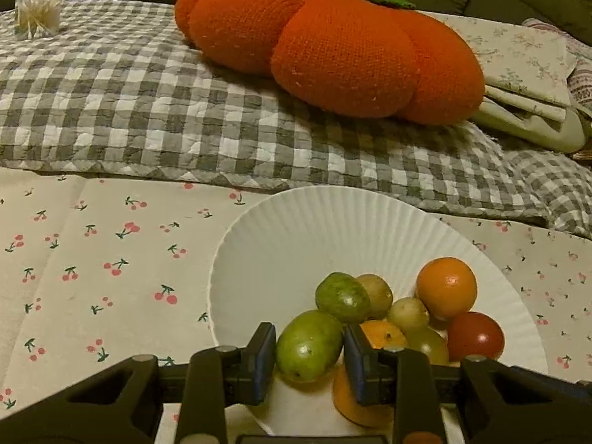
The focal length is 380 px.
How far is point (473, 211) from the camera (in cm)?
35.2
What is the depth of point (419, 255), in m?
0.268
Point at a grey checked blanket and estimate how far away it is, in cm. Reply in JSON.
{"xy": [112, 105], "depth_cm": 26.8}
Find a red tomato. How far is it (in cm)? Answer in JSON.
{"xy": [475, 335], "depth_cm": 19.6}
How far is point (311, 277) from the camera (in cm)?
23.1
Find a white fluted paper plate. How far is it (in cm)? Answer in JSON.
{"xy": [316, 217], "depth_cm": 25.0}
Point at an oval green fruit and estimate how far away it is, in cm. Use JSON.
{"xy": [308, 354], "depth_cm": 14.9}
